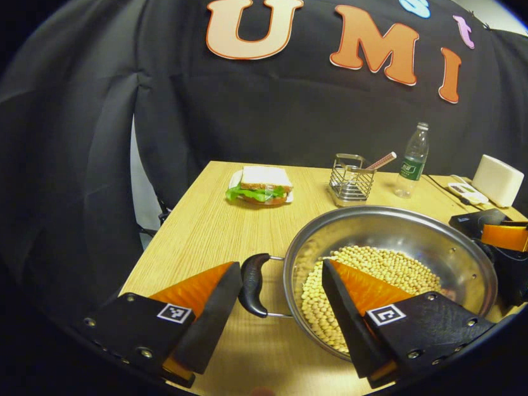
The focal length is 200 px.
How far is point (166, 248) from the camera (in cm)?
23.7
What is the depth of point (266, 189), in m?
0.39
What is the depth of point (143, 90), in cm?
51.9
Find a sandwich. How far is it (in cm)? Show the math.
Pixel: (263, 187)
Opposite edges: (238, 183), (292, 187)
Size in pixels = √((292 - 238)² + (187 - 183)²) = 54 px
Real size ≈ 10.8 cm
Distance from the camera = focal length · real size / size in pixels = 200 · 10.8 / 54 = 40.0 cm
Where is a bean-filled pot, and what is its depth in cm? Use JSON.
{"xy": [382, 227], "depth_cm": 27.2}
